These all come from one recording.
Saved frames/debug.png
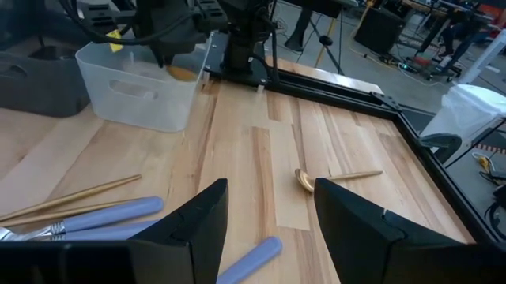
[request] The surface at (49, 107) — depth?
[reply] 30.4 centimetres
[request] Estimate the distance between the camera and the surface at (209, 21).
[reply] 28.9 centimetres
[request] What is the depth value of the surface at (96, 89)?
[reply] 30.1 centimetres
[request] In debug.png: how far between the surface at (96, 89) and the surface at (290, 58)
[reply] 294.9 centimetres
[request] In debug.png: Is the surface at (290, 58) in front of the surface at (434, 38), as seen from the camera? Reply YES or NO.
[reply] YES
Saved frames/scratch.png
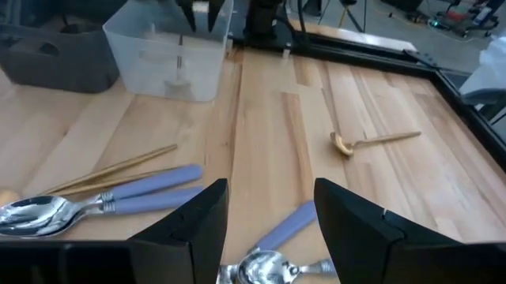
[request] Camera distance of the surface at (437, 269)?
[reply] 4.7 centimetres
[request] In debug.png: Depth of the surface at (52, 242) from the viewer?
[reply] 3.4 centimetres
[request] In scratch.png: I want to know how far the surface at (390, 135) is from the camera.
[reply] 36.8 centimetres
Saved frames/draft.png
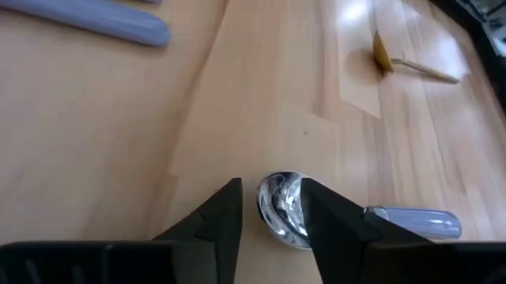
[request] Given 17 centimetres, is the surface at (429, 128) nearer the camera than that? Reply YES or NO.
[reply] NO
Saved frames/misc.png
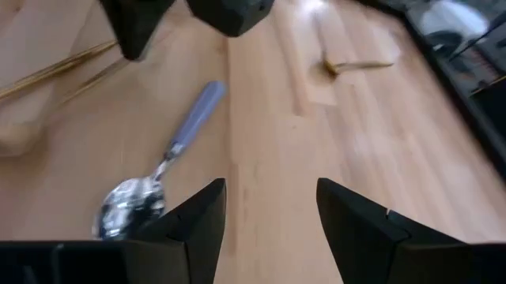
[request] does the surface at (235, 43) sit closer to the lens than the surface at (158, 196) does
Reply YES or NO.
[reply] NO
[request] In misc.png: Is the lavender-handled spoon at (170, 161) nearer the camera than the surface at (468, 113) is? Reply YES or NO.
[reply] YES
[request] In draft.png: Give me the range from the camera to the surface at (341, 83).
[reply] 18.5 centimetres
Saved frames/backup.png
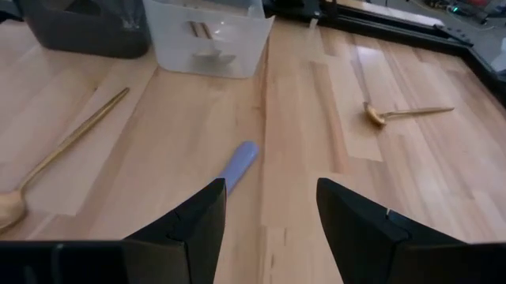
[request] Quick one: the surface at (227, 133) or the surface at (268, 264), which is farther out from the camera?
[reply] the surface at (227, 133)
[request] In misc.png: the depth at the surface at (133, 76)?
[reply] 22.2 centimetres
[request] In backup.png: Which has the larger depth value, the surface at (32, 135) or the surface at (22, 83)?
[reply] the surface at (22, 83)
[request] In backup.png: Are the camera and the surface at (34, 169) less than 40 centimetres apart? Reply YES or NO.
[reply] YES
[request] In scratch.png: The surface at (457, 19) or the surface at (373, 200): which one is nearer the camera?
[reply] the surface at (373, 200)
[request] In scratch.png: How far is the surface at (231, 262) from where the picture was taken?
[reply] 21.6 centimetres
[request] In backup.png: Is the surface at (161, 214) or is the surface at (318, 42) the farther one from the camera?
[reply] the surface at (318, 42)
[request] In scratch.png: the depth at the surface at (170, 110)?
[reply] 32.9 centimetres
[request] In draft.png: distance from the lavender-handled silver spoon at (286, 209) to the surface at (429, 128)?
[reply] 19.0 centimetres
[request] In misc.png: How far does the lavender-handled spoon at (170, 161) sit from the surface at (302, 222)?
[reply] 11.5 centimetres
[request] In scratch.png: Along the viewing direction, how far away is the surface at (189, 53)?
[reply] 29.0 centimetres
